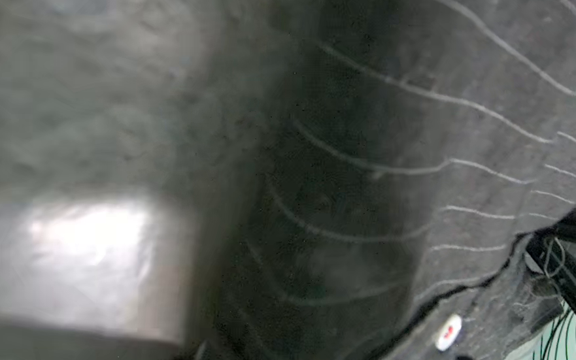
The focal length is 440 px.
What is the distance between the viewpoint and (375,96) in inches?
2.49

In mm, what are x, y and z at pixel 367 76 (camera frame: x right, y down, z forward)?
(12, -14, 63)

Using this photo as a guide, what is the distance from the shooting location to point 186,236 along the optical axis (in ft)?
0.267

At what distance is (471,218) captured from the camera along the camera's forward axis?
0.113 m

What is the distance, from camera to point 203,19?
6.2 cm

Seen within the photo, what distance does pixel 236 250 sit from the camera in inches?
3.56

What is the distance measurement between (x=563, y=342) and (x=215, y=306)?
71.3cm

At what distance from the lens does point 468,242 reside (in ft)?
0.398

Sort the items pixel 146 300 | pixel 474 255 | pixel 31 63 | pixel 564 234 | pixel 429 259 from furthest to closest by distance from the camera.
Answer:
pixel 564 234
pixel 474 255
pixel 429 259
pixel 146 300
pixel 31 63

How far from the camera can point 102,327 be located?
0.078 meters

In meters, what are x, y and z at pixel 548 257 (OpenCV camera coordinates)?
(0.137, 0.037, 0.228)

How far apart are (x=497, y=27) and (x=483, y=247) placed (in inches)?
3.21

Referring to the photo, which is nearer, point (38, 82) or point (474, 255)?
point (38, 82)

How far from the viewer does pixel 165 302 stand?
8.6 centimetres

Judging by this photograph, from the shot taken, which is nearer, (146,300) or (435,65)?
(435,65)

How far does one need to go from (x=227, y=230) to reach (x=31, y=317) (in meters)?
0.033

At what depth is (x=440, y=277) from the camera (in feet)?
0.404

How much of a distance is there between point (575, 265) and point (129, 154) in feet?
0.806

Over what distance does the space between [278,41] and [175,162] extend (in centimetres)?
2.5

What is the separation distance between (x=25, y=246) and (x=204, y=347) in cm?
4.3

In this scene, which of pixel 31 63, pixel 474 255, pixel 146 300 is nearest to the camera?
pixel 31 63

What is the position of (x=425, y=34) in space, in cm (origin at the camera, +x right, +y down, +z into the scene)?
(1.9, -1.9, 5.8)
